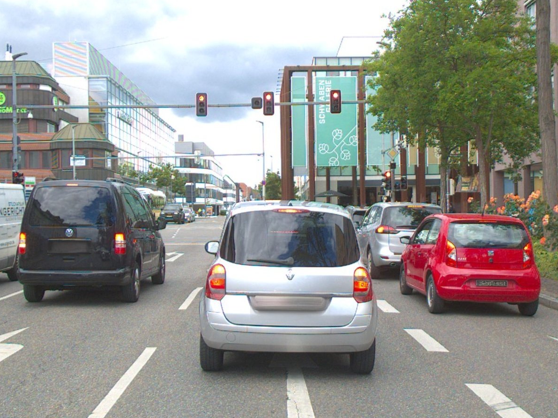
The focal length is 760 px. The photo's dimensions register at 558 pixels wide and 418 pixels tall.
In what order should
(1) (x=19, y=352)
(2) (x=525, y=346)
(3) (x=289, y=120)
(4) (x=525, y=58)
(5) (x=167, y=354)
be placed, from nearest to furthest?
(5) (x=167, y=354) → (1) (x=19, y=352) → (2) (x=525, y=346) → (4) (x=525, y=58) → (3) (x=289, y=120)

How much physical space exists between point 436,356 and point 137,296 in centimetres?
546

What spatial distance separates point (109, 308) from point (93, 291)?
0.61m

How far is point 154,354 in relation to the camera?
7896 millimetres

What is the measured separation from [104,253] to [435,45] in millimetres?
14685

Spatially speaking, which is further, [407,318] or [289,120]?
[289,120]

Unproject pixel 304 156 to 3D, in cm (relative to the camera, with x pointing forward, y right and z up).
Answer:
(6488, 221, 429)

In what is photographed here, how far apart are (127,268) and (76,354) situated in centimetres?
326

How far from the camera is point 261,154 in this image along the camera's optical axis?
65206 millimetres

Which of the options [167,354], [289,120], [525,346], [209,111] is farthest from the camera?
[289,120]

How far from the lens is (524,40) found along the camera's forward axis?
2460 centimetres

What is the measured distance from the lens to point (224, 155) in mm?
65077

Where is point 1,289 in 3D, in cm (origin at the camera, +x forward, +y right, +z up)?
(1393, -508, -142)

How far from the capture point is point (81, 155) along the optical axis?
72.1m

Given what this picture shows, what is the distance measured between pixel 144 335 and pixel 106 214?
2.58 m

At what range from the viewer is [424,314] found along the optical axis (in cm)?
1113

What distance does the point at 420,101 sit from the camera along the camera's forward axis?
23424 millimetres

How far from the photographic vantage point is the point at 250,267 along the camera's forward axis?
6670 millimetres

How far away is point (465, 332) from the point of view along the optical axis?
379 inches

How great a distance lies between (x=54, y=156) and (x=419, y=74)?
56.0 m

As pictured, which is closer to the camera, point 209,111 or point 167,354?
point 167,354

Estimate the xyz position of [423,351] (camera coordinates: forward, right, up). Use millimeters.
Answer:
(8227, 1573, -1482)

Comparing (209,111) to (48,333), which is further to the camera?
(209,111)
